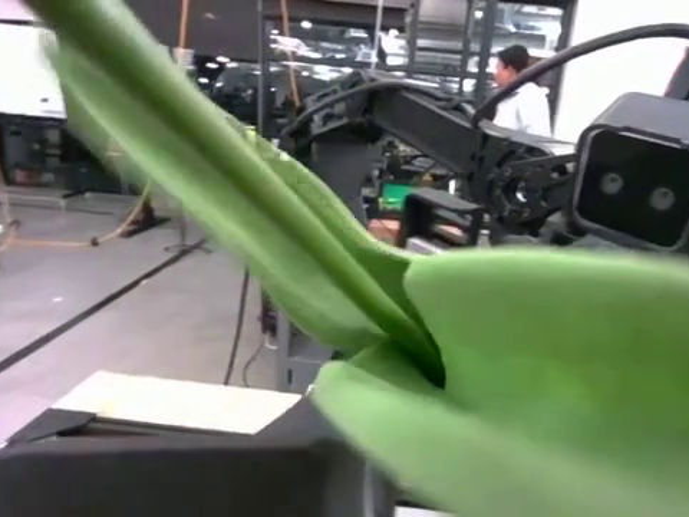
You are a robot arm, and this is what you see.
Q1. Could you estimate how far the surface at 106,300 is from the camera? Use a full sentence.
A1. The camera is separated from the surface at 106,300 by 297.6 centimetres.

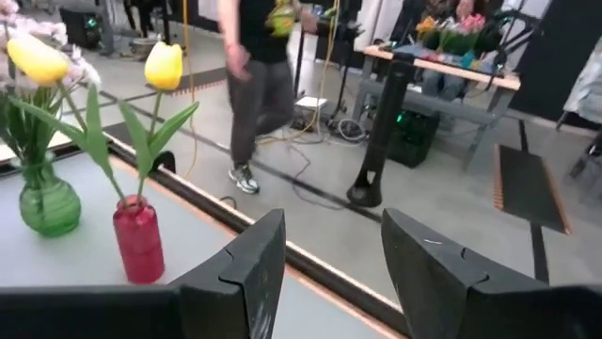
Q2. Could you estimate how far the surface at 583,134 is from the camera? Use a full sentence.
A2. The camera is separated from the surface at 583,134 by 426.3 centimetres.

